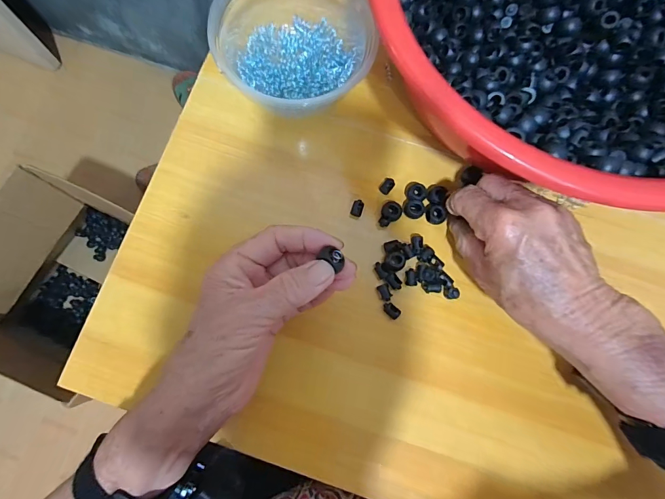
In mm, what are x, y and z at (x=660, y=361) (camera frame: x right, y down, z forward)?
(188, 64, 231)

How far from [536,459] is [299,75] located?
37.2 cm

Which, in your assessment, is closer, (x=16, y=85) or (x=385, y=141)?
(x=385, y=141)

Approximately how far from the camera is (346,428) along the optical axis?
11.75 inches

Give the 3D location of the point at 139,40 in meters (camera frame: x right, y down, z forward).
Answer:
(-0.450, -0.486, 0.809)

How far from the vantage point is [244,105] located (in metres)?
0.34

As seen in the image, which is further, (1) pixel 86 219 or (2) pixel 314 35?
(1) pixel 86 219

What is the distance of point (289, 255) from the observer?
259 mm

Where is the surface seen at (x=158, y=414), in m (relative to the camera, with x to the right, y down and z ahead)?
(-0.102, 0.096, 0.211)

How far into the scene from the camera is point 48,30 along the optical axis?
0.80 meters

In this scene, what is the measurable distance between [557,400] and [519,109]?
0.23 meters

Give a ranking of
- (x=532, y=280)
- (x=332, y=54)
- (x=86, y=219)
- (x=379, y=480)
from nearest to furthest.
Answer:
(x=532, y=280)
(x=379, y=480)
(x=332, y=54)
(x=86, y=219)

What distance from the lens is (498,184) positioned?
283 millimetres

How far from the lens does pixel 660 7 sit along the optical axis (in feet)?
1.07

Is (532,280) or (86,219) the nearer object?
(532,280)

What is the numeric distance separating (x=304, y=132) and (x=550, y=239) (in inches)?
8.58

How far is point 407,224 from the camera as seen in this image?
338 millimetres

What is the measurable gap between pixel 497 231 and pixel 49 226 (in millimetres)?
730

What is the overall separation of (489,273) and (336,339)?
132 mm

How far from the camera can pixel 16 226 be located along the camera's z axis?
22.76 inches

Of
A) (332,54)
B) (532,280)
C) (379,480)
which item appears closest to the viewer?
(532,280)

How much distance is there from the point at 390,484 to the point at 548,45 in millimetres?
391

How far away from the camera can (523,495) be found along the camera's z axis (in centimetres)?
29.8
